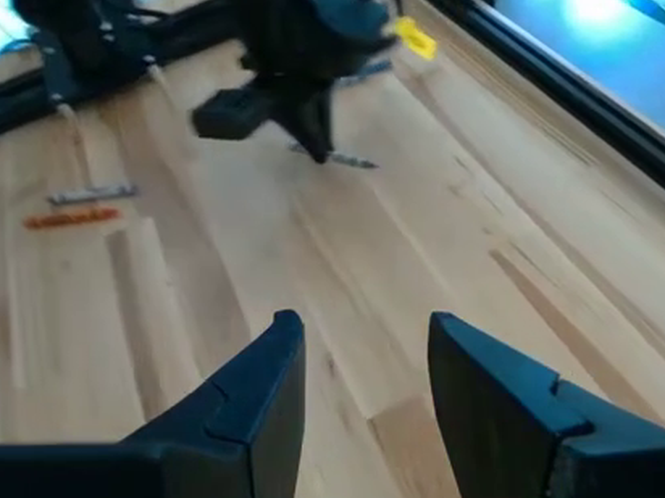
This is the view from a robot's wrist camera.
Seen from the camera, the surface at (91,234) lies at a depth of 0.458 meters.
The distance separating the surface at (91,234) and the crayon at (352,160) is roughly 0.240 meters.
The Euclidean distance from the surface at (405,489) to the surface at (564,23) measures 2.054 meters.
